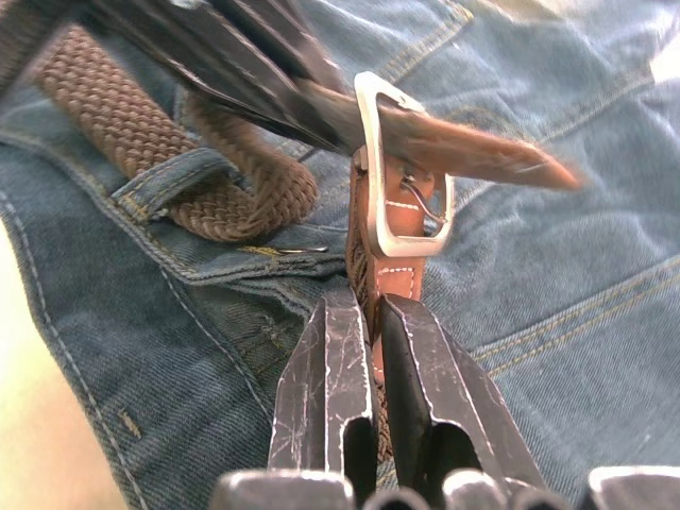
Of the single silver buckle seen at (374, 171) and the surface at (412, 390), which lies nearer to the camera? Looking at the single silver buckle seen at (374, 171) and the surface at (412, 390), what sits nearer the lens is the surface at (412, 390).
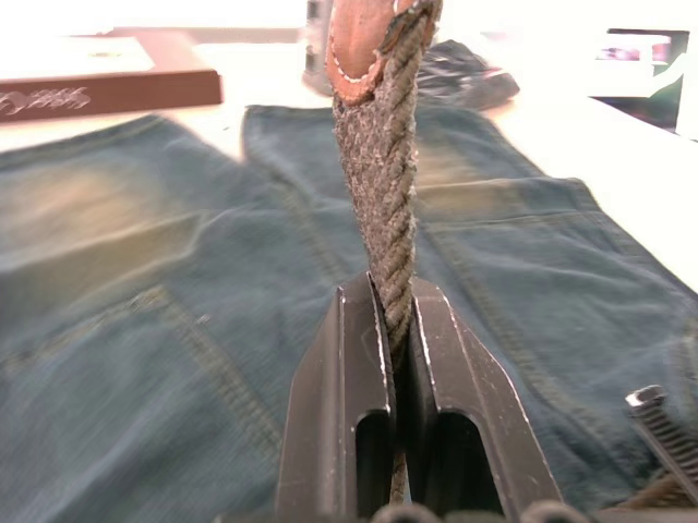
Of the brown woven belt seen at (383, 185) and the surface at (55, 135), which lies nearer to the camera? Looking at the brown woven belt seen at (383, 185) and the surface at (55, 135), what sits nearer the lens is the brown woven belt seen at (383, 185).
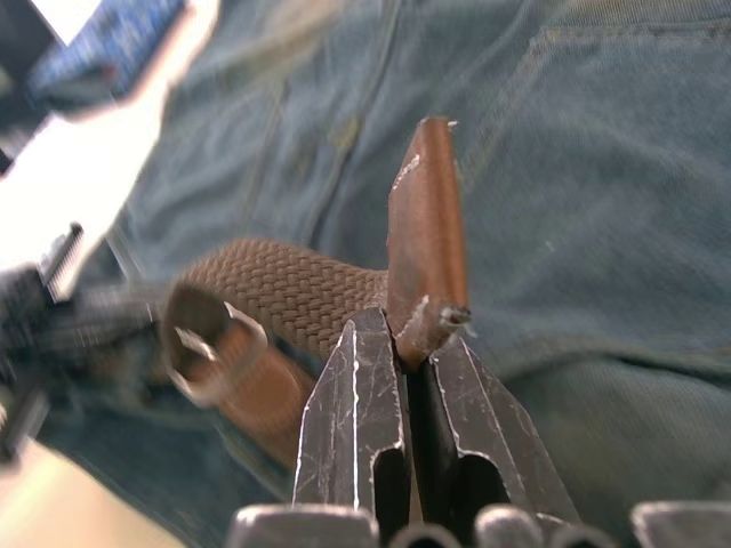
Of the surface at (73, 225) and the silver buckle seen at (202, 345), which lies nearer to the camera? Looking at the surface at (73, 225) and the silver buckle seen at (202, 345), what sits nearer the lens is the silver buckle seen at (202, 345).
